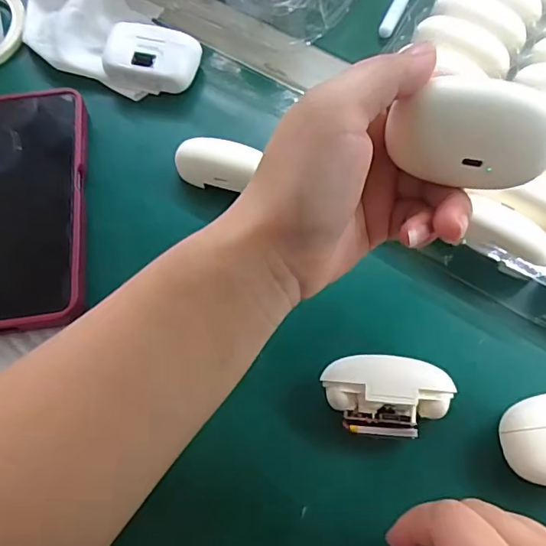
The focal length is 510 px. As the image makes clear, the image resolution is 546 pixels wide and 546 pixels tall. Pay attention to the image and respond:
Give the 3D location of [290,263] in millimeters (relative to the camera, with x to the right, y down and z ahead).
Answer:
(7, -4, 199)

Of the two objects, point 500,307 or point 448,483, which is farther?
point 500,307

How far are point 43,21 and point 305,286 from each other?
0.30 meters

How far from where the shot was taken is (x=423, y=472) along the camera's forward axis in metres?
0.27

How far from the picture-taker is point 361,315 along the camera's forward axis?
0.29m

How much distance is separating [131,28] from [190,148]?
0.359 feet

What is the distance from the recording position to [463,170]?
21.0cm

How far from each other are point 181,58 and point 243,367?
230mm

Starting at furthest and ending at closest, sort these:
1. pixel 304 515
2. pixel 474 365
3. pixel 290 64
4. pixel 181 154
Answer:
pixel 290 64 → pixel 181 154 → pixel 474 365 → pixel 304 515

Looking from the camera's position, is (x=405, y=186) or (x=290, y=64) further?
(x=290, y=64)

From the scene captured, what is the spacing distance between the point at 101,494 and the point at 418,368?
6.34 inches

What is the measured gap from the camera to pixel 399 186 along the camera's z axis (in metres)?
0.23

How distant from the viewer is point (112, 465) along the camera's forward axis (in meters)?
0.22

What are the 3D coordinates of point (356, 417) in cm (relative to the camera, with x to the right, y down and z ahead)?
(4.2, 7.3, 25.6)

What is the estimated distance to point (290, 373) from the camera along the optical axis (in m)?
0.28

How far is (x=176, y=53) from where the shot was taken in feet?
1.13

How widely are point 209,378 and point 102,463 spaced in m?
0.06

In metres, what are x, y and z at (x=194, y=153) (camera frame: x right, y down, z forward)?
(-0.049, -0.074, 0.317)

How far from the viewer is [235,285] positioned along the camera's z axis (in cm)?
19.5

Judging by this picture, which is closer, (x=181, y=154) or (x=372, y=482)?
(x=372, y=482)

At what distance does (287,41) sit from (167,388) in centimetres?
27.8

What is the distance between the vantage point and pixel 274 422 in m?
0.27

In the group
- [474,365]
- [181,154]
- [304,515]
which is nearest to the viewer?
[304,515]
